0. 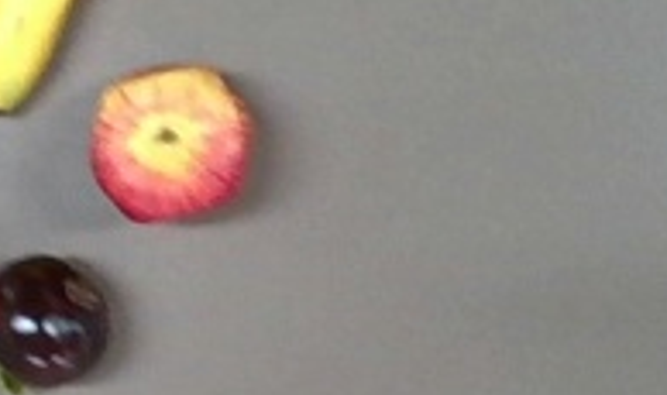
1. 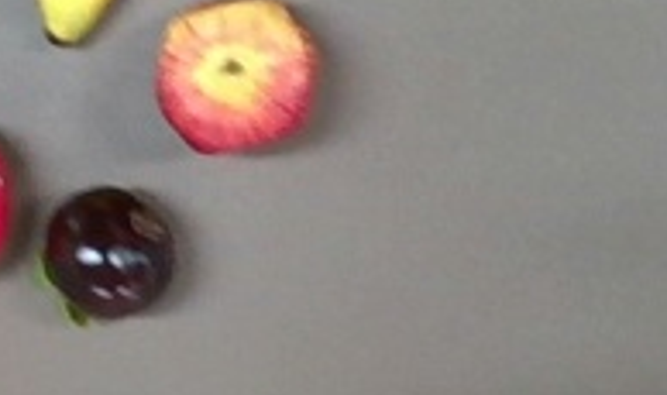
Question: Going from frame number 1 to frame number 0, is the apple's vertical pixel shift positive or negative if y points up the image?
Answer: negative

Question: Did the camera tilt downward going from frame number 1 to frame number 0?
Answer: no

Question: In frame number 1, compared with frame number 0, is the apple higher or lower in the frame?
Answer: higher

